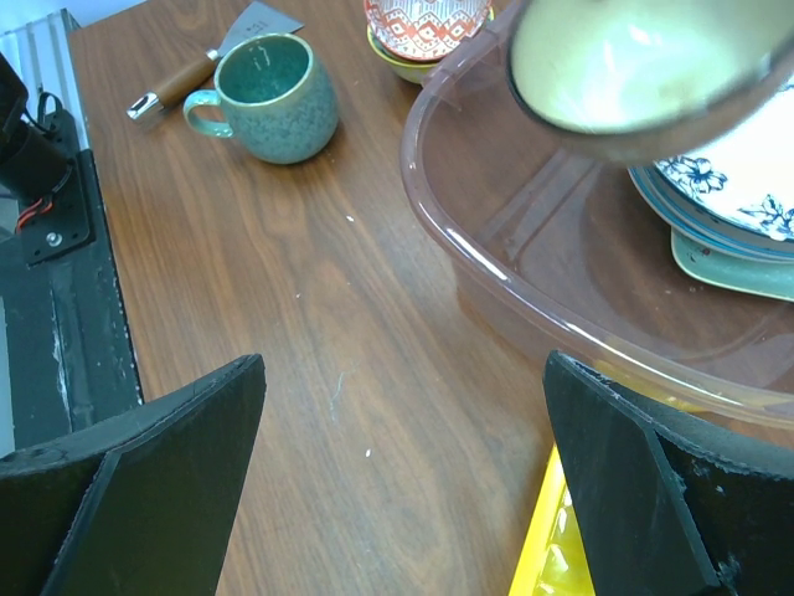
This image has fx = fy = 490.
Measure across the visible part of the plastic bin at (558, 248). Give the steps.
Actual span ≈ 24.3 cm
Edge pixels: (426, 81), (732, 417)
Span in the image = √((732 - 426)² + (417 - 81)²) = 454 px
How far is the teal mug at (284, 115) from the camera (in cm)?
43.5
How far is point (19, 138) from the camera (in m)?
0.457
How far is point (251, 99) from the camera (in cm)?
47.5
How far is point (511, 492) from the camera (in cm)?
35.0
